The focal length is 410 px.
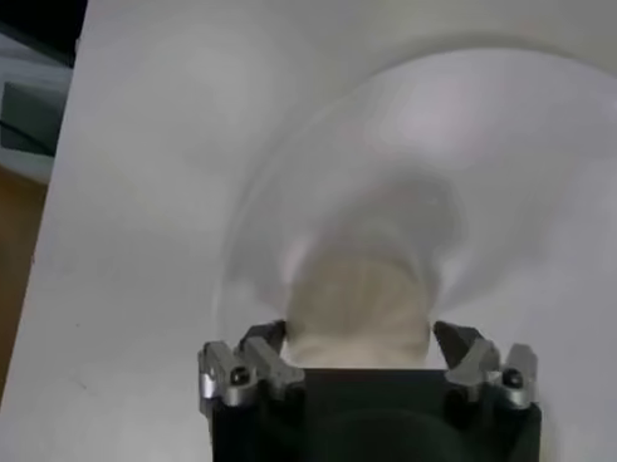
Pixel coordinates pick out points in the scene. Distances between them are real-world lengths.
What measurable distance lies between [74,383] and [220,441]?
0.17 metres

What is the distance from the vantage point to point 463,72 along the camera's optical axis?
0.23m

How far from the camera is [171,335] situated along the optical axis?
0.25 meters

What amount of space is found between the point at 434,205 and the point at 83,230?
8.33 inches

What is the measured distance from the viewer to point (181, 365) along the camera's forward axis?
0.25m

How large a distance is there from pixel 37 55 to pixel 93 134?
686mm

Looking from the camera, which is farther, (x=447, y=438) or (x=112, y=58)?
(x=112, y=58)

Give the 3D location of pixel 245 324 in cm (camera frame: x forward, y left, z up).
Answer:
(24.2, 3.6, -5.4)

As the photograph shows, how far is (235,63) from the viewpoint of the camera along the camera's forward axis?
0.851 ft

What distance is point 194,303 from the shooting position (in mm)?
253

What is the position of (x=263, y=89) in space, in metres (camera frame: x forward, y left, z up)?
(0.258, 0.027, 0.087)

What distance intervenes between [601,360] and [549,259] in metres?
0.07

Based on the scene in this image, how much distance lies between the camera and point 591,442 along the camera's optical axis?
0.23 meters

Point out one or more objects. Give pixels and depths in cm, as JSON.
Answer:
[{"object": "flat round white plate", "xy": [589, 190], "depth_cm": 23.3}]

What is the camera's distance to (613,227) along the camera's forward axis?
0.23m

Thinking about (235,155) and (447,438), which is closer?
(447,438)

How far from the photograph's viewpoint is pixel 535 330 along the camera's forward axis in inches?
9.25
